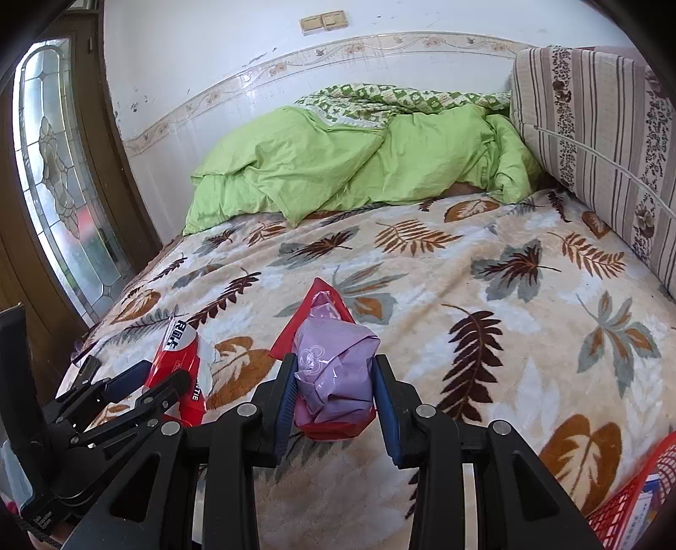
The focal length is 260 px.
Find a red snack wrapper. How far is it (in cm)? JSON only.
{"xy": [315, 430], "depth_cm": 10.6}
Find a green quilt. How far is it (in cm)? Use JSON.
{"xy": [353, 146], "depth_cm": 59.4}
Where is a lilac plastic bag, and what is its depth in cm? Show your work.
Position in the image: (334, 350)
Edge pixels: (297, 355), (371, 364)
Apparent size = √((371 − 297)² + (364 − 355)²) = 75 px
Real size ≈ 3.3 cm
Depth = focal length × real size ÷ apparent size = 260 × 3.3 ÷ 75 = 11.4 cm
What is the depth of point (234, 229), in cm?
68.3
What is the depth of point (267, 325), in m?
0.33
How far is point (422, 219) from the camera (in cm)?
49.8
